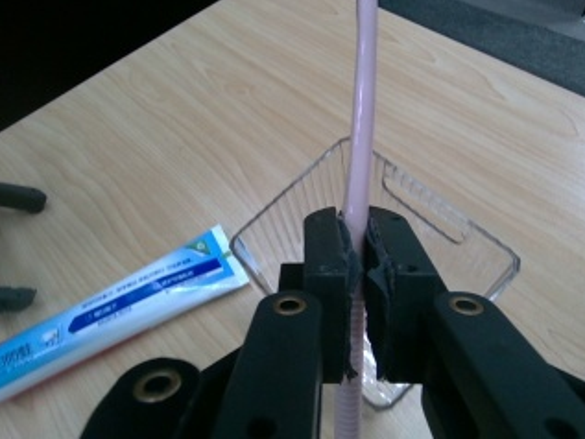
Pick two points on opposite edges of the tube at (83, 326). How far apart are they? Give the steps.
Real span ≈ 3.5 cm
Opposite edges: (74, 307), (96, 351)
Apparent span = √((96 − 74)² + (351 − 307)²) = 49 px
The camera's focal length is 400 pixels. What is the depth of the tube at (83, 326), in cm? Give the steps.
Distance = focal length × real span / apparent span = 400 × 3.5 / 49 = 28.6 cm
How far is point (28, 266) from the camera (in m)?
0.340
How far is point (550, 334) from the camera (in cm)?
26.5
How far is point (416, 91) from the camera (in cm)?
39.8
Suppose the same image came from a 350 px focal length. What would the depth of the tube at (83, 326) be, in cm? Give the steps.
Distance = focal length × real span / apparent span = 350 × 3.5 / 49 = 25.0 cm
